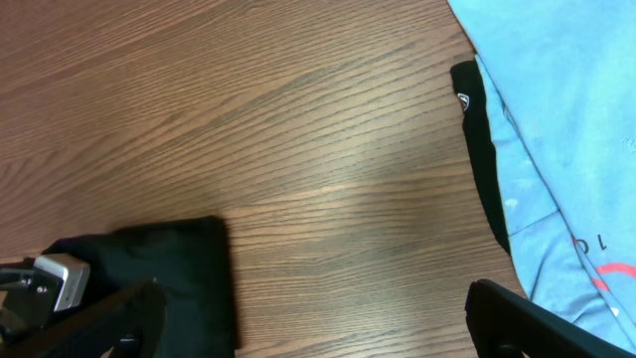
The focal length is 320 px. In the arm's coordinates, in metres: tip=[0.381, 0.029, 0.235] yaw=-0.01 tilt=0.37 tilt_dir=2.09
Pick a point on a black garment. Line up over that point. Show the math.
Black garment: pixel (464, 71)
Where the gripper would land: (361, 187)
Gap right in the image ≈ 0.091 m
Gap up in the image ≈ 0.111 m
Image right, in the arm's axes = (cos(yaw), sin(yaw)) = (cos(-0.01), sin(-0.01)) = (1.000, -0.010)
Image up, in the arm's axes = (-sin(yaw), cos(yaw)) = (0.010, 1.000)
Move = gap right × image right + gap up × image up = 0.091 × (1.000, -0.010) + 0.111 × (0.010, 1.000) = (0.092, 0.110) m
Target = tip + move = (0.381, 0.029) + (0.092, 0.110) = (0.473, 0.139) m
Length of the move = √(0.092² + 0.110²) = 0.143 m
Lined up to begin with (within 0.02 m)? 0.143 ≥ 0.02, so no
